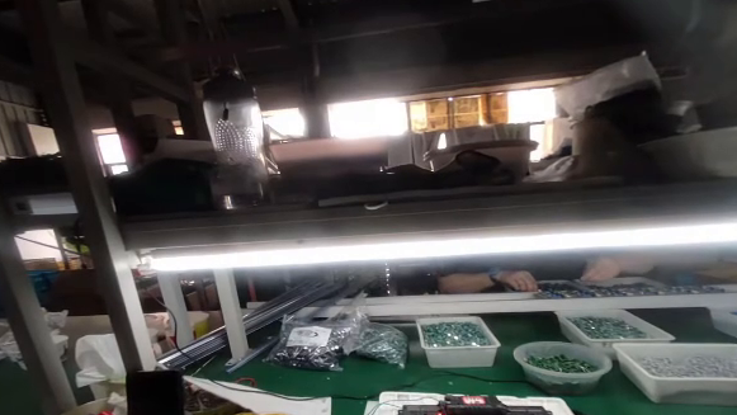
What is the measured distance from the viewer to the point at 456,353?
0.734 meters

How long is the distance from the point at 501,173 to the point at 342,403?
0.537m

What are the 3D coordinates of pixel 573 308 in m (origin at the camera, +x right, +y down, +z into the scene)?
(0.486, 0.321, 0.937)

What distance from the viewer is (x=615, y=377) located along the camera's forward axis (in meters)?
0.644

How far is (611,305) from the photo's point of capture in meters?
0.935

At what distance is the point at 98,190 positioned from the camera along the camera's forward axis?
49.4 centimetres

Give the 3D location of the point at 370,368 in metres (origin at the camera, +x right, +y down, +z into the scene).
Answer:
(0.005, 0.437, 0.755)

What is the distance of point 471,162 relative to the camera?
52.6 centimetres

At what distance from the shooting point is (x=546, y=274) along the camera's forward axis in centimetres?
122.4

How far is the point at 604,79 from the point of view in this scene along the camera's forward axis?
60.8 centimetres

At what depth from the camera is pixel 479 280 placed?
124.6 cm

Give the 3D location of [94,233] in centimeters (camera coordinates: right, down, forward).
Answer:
(-35.4, 4.4, 49.6)

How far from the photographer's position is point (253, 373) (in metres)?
0.751
